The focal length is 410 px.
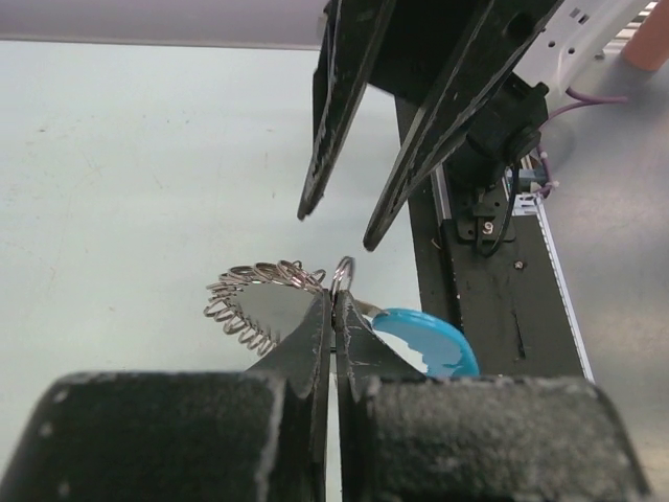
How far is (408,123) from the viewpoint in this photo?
568 millimetres

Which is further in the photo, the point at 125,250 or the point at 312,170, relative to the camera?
the point at 125,250

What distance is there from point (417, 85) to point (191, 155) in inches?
16.00

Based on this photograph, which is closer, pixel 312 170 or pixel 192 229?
pixel 312 170

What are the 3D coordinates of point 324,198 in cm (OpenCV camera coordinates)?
(-1.7, -6.8, 49.9)

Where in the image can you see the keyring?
(343, 277)

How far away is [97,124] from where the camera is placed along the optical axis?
0.529 m

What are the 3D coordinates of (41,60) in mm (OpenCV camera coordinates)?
(-422, -276, 575)

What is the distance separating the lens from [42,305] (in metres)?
0.416

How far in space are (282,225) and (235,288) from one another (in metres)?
0.298

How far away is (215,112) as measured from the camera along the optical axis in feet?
1.813

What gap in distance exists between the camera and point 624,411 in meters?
0.401

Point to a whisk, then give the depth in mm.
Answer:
(261, 304), 184 mm

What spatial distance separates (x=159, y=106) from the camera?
552mm

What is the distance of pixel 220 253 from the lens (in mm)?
456

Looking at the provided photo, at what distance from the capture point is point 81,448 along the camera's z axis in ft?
0.103

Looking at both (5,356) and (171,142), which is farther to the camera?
(171,142)

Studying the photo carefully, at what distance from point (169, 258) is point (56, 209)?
15.2cm

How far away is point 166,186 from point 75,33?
38.5 cm
